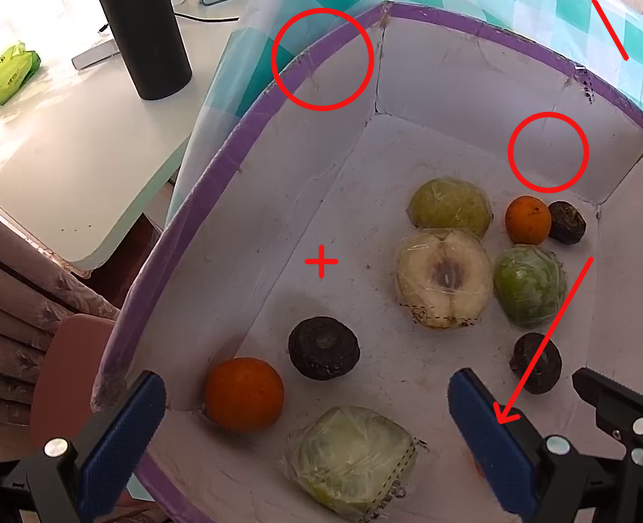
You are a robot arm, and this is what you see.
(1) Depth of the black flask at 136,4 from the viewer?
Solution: Approximately 21.4 cm.
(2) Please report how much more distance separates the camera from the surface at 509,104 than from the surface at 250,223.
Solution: Approximately 6.2 cm.
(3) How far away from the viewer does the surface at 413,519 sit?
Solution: Approximately 16.1 cm.
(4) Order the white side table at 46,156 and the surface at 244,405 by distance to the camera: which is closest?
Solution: The surface at 244,405.
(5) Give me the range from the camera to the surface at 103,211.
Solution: Approximately 24.7 cm.
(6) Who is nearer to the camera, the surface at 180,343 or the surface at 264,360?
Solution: The surface at 180,343.
